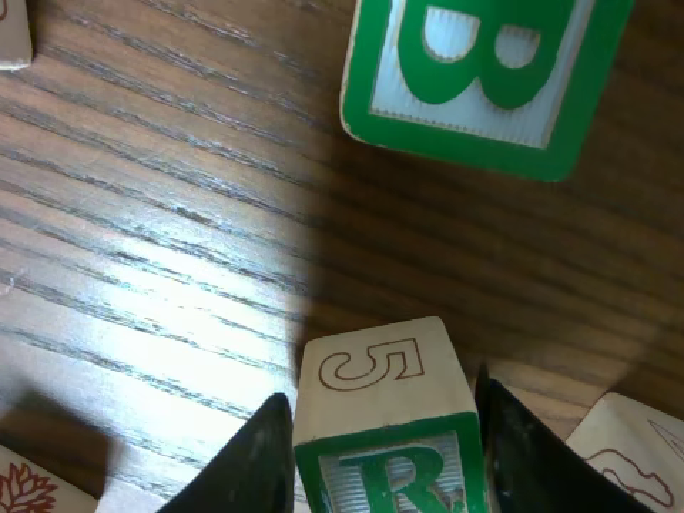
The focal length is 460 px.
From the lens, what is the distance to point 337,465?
0.08 m

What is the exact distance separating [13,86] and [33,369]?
0.190ft

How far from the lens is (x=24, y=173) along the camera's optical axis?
0.09m

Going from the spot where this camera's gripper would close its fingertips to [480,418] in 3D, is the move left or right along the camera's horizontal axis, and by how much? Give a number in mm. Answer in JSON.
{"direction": "right", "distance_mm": 18}

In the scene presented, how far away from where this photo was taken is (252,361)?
4.01 inches

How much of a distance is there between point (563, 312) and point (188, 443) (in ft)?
0.30

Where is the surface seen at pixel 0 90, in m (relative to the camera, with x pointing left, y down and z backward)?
(0.058, -0.028, -0.081)

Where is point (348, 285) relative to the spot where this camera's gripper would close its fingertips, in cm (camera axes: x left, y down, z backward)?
(0.5, -2.8, -0.1)

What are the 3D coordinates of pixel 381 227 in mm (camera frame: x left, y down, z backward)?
(-8, -6, -91)

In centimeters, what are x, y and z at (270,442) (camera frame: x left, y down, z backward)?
(1.1, 2.9, -7.2)

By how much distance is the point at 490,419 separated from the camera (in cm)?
7.5

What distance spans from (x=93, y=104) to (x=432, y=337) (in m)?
0.07

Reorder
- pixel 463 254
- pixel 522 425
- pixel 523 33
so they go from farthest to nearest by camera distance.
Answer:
pixel 463 254, pixel 522 425, pixel 523 33

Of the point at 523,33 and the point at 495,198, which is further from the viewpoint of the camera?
the point at 495,198

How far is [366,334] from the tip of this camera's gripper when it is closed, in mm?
18

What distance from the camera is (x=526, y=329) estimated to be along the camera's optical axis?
0.327 feet

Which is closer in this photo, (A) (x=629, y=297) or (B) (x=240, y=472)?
(B) (x=240, y=472)

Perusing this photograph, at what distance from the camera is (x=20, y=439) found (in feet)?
0.36

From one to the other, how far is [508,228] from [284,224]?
44 millimetres

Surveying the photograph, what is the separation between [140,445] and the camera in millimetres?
110

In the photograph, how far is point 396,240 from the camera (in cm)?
9.2

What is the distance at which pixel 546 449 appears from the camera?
6.4 cm

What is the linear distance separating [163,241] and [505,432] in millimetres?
70

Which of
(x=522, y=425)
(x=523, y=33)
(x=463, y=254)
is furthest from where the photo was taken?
(x=463, y=254)

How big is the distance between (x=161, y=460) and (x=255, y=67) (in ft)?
0.30

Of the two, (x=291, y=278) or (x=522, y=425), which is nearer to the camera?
(x=522, y=425)
